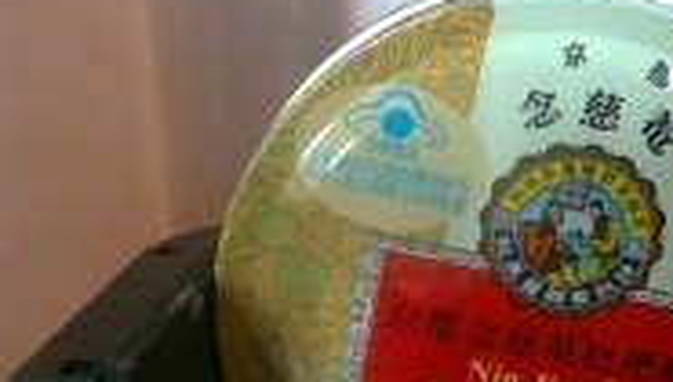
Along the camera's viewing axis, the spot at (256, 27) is 12.9 centimeters out.
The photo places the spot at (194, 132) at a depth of 13.6 centimeters.
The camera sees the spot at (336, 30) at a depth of 12.6 centimeters.
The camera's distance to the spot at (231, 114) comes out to 13.4 centimeters.
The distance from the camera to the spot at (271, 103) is 13.3 centimeters.
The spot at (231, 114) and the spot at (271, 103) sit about 0.7 centimeters from each other.
